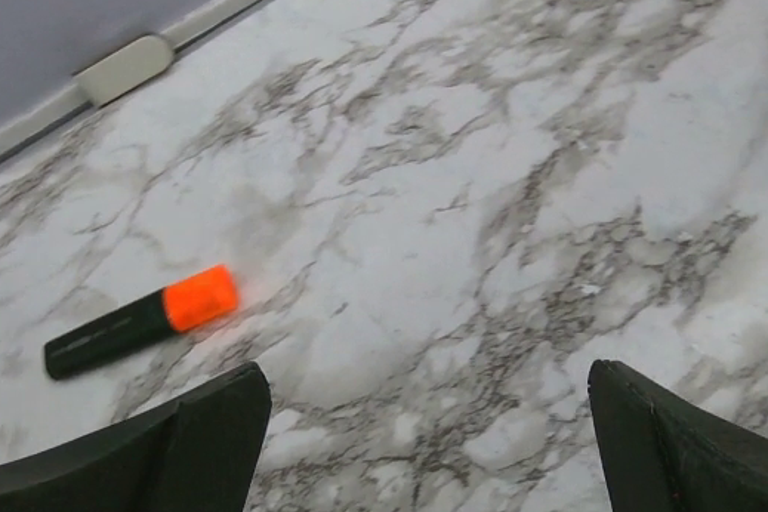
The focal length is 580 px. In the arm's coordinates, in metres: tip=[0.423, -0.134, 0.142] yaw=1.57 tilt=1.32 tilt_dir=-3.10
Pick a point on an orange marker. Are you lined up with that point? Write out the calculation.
Orange marker: at (190, 302)
Spot straight below the gripper: (483, 460)
Gap right in the image ≈ -0.147 m
Gap up in the image ≈ 0.081 m
Image right, in the arm's axes = (cos(yaw), sin(yaw)) = (cos(1.57), sin(1.57)) = (0.001, 1.000)
Image up, in the arm's axes = (-sin(yaw), cos(yaw)) = (-1.000, 0.001)
Move = gap right × image right + gap up × image up = -0.147 × (0.001, 1.000) + 0.081 × (-1.000, 0.001) = (-0.081, -0.147) m
Goal = tip + move = (0.423, -0.134) + (-0.081, -0.147) = (0.342, -0.281) m
Length of the move = √((-0.081)² + (-0.147)²) = 0.168 m
Lined up (within 0.02 m)? 0.168 ≥ 0.02, so no
